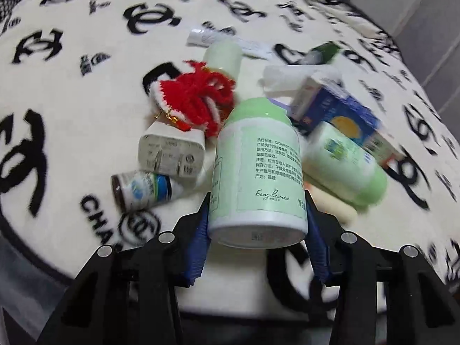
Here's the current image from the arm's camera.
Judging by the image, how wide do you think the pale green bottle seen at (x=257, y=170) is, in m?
Roughly 0.043 m.
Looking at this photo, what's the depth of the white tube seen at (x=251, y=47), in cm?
Roughly 27.8 cm.
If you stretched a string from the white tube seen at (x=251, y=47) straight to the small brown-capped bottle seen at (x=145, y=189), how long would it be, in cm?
Roughly 23.8 cm.
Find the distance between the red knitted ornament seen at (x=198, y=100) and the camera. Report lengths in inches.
Roughly 5.8 in.
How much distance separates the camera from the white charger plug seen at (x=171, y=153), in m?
Roughly 0.118 m.
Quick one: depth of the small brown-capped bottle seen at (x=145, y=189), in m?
Roughly 0.112 m.
